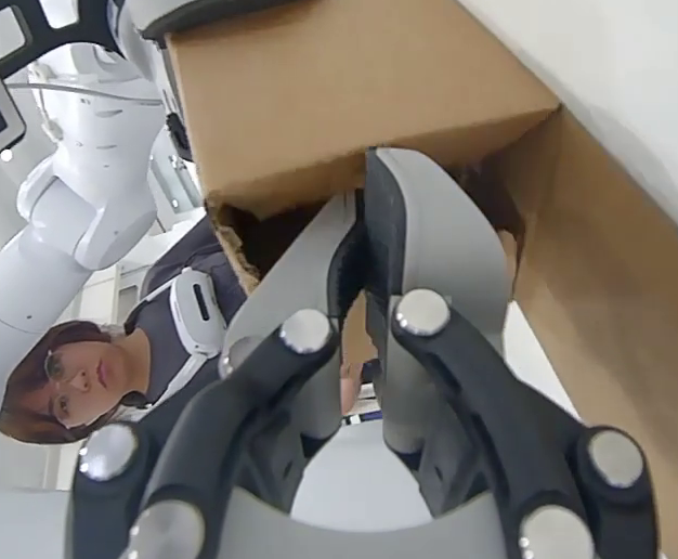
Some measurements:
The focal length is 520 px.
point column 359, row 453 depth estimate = 19.9in
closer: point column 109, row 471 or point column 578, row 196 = point column 109, row 471
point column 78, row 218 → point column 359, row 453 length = 13.5in
